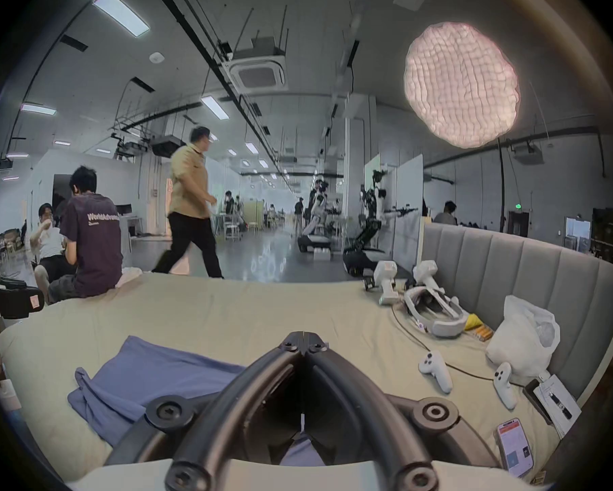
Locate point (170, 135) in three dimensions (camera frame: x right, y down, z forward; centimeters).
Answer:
(-444.7, -365.0, 462.1)

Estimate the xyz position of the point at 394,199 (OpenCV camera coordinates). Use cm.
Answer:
(159.5, -85.1, 322.1)

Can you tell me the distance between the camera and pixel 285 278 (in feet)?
8.61

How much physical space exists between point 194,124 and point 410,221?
7.56 metres

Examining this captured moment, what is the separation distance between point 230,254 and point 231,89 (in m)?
3.69

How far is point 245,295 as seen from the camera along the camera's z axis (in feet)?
2.68

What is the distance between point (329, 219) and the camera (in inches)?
177.45

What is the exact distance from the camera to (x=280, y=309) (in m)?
0.71

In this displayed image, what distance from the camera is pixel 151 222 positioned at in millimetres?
5656

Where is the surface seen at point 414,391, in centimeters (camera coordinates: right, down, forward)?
(24.9, 33.2, 31.0)

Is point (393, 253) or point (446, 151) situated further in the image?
point (446, 151)

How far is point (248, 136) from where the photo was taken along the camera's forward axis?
6.30 metres

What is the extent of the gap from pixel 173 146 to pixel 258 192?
145.95 inches

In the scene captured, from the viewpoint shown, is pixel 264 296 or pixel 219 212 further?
pixel 219 212

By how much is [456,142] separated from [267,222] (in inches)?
252.70

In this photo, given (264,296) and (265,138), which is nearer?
(264,296)

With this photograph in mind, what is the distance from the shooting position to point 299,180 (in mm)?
7161

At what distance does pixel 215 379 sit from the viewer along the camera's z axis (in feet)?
1.11

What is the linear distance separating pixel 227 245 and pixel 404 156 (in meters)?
6.76

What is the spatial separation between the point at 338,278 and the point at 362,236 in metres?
0.69

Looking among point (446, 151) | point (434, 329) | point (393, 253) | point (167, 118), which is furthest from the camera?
point (446, 151)

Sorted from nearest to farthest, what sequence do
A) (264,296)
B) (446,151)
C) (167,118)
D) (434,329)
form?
(434,329) < (264,296) < (167,118) < (446,151)

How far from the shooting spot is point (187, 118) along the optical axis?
515.3cm
